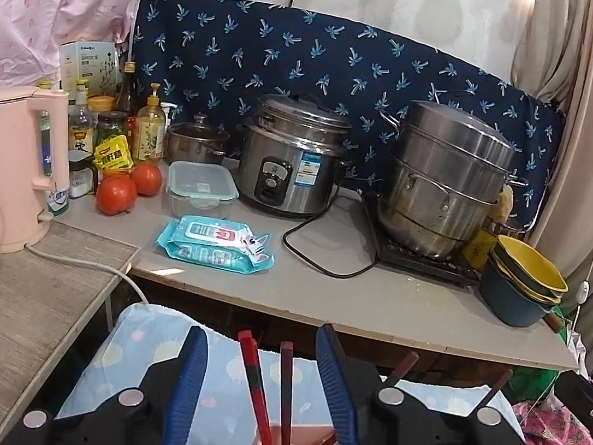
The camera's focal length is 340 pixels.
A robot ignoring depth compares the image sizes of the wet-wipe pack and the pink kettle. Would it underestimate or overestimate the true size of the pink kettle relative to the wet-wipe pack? Overestimate
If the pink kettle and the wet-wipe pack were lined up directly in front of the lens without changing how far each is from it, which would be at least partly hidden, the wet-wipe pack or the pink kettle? The wet-wipe pack
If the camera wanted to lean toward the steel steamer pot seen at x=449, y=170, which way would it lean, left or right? Right
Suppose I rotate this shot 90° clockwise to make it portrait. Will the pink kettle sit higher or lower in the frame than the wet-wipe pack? Higher
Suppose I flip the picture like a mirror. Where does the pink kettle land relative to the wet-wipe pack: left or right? Right
